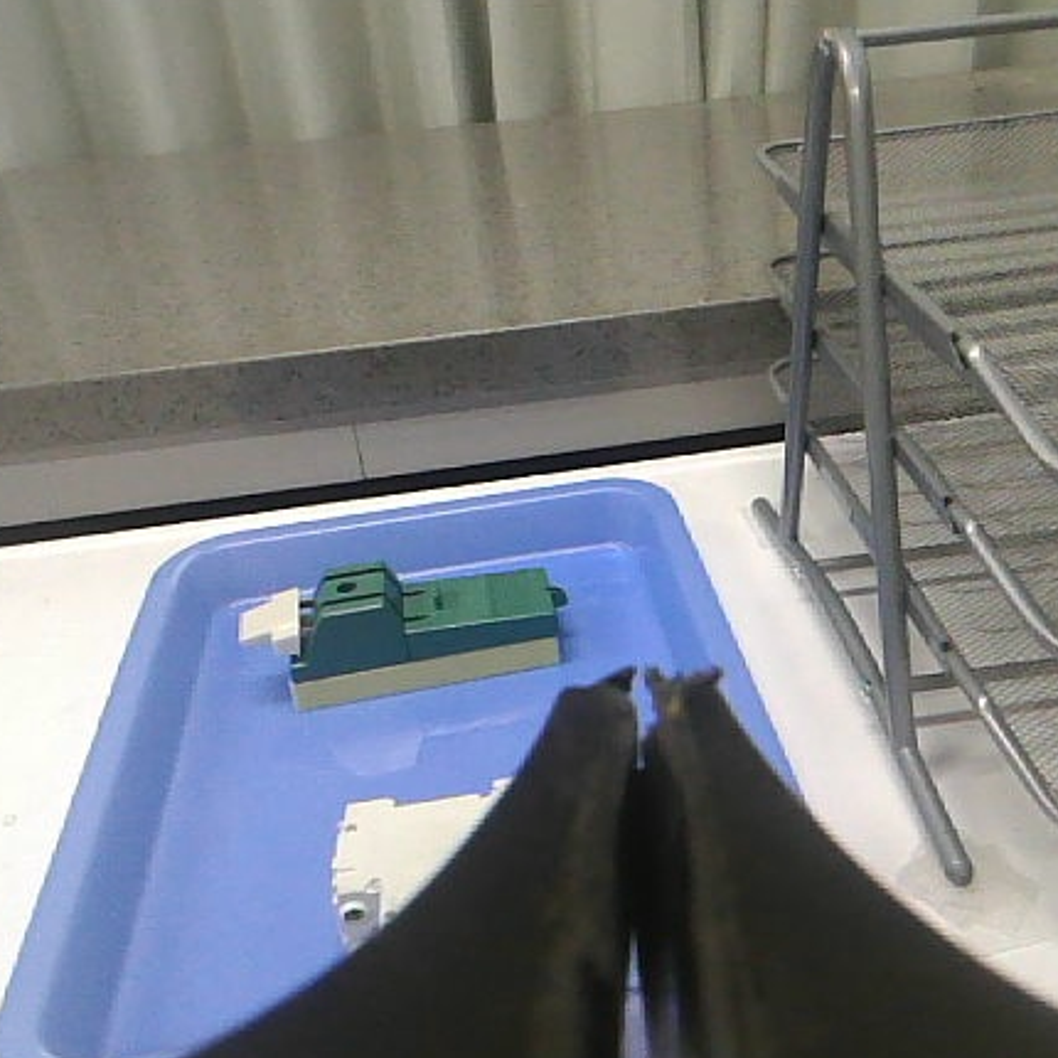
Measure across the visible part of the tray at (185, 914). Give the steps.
True size ~ 29.7 cm
Edges: (50, 874), (700, 562)
Size in the image = sqrt((700 - 50)**2 + (874 - 562)**2) = 721 px
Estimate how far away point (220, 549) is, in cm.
62.3
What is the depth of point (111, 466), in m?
0.71
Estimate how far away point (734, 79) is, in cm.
118.4
